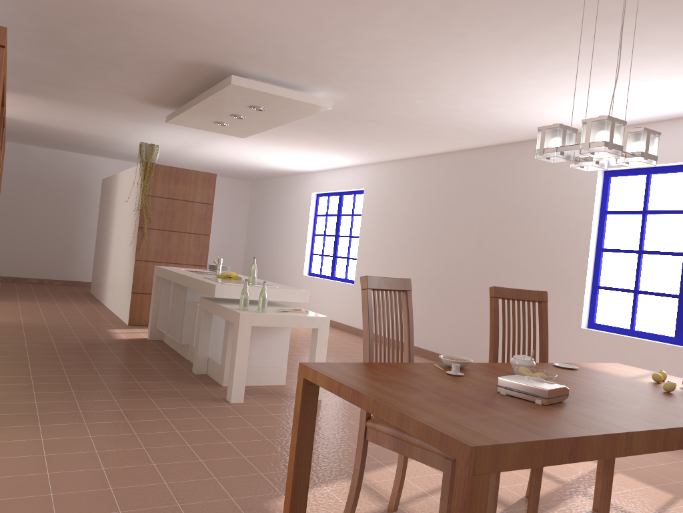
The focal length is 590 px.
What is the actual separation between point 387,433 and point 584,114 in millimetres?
3662

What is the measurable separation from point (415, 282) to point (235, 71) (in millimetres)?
3748

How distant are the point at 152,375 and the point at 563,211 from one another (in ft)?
13.0

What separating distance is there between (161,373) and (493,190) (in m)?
3.88

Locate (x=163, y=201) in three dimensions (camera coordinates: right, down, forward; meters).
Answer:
(-2.20, -0.68, 7.33)

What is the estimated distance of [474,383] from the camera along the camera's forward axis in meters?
2.06

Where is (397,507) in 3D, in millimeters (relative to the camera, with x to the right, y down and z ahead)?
(254, 1147, 2701)

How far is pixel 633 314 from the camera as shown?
4.99 meters

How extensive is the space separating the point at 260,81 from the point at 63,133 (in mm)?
5312

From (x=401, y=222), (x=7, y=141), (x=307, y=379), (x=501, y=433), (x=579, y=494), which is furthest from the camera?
(x=7, y=141)

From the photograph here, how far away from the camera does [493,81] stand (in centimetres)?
427

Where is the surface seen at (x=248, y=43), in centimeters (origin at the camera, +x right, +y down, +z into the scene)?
(-63, -145, 402)

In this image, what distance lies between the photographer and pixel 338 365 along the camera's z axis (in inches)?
84.3

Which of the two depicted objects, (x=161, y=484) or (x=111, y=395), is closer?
(x=161, y=484)

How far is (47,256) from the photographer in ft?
36.0

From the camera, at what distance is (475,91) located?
15.0 ft

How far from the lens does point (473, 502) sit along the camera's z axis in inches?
53.0

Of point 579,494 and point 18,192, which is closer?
point 579,494

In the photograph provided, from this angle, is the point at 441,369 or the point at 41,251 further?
the point at 41,251

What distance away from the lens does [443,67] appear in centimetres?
409

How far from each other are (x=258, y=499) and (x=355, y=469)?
54 centimetres

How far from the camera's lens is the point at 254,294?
4.77 m

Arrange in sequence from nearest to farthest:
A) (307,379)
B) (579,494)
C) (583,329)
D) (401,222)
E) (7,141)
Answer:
1. (307,379)
2. (579,494)
3. (583,329)
4. (401,222)
5. (7,141)
